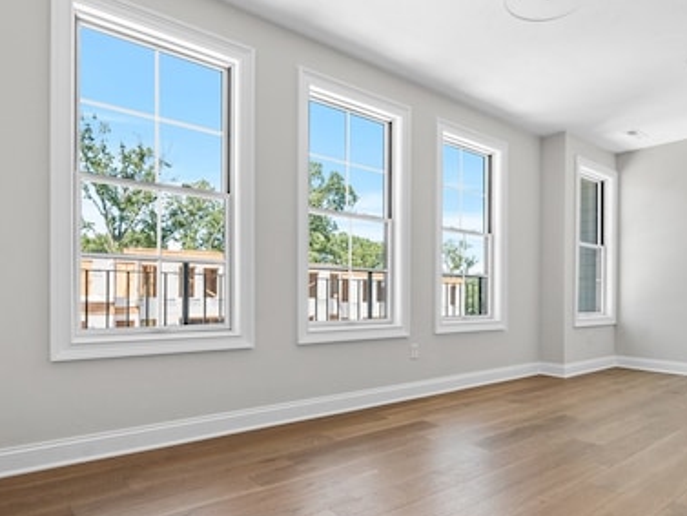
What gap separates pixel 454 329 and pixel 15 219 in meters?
3.25

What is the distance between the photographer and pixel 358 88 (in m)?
3.91

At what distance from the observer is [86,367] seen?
278cm

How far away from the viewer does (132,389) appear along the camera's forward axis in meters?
2.88

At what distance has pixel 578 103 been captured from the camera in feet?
14.4

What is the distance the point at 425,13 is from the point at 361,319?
2256 mm

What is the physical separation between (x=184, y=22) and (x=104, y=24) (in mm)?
421

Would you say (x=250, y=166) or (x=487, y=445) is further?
(x=250, y=166)

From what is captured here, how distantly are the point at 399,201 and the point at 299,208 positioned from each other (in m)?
1.01

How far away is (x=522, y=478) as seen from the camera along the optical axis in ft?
7.06

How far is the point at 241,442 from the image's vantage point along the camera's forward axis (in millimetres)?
2961

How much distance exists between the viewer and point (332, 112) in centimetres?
395

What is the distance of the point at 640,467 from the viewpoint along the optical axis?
2196mm

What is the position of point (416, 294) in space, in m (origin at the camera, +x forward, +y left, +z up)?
(4.16, -0.67, -0.33)

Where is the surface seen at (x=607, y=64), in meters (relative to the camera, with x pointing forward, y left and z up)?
(3.63, -2.09, 1.51)

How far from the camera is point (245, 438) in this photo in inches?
119

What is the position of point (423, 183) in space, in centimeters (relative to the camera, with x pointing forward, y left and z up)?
(429, -75, 65)

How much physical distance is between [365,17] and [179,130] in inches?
55.5

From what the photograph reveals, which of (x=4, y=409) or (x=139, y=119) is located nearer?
(x=4, y=409)

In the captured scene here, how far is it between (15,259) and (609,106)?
475 centimetres

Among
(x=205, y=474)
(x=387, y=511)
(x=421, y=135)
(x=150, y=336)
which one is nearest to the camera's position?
(x=387, y=511)

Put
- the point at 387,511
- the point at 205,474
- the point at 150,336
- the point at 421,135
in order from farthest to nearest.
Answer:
the point at 421,135 > the point at 150,336 > the point at 205,474 > the point at 387,511

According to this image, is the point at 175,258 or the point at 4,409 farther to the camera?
the point at 175,258
